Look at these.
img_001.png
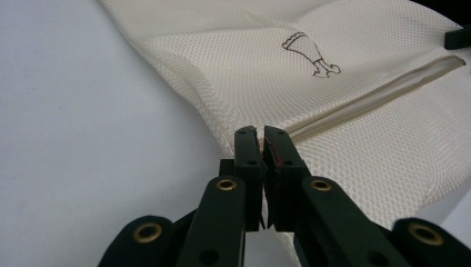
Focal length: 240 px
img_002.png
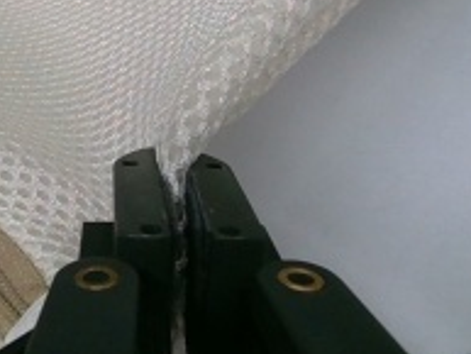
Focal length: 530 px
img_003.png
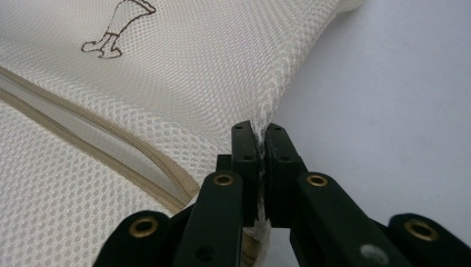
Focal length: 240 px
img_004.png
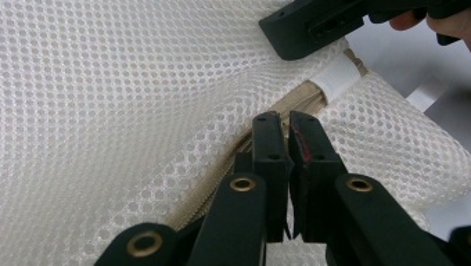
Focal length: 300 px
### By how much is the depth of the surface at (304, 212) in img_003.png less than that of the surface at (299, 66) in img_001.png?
19.9 cm

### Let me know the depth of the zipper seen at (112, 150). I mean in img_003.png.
Around 12.1 cm

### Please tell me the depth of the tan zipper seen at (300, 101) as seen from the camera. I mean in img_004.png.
Around 12.8 cm

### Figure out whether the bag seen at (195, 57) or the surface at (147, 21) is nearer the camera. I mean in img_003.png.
The bag seen at (195, 57)

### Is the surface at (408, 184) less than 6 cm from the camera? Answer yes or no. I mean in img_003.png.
No

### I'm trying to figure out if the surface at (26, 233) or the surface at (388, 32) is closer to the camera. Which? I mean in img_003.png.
The surface at (26, 233)

